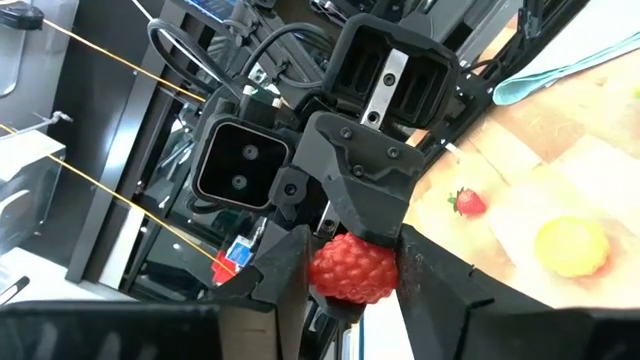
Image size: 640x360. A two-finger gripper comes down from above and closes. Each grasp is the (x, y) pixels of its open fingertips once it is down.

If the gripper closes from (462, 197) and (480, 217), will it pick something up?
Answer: Yes

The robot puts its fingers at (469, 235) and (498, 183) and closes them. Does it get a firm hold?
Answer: No

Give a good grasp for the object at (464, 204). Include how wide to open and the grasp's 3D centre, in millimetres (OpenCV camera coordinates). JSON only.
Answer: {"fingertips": [[458, 223], [485, 189]], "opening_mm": 56, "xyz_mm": [198, 31, 428]}

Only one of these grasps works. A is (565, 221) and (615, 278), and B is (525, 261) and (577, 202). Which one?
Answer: A

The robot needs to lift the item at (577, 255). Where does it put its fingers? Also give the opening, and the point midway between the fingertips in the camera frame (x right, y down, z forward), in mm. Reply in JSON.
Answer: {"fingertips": [[548, 282], [613, 219]], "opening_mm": 73, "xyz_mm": [220, 59, 274]}

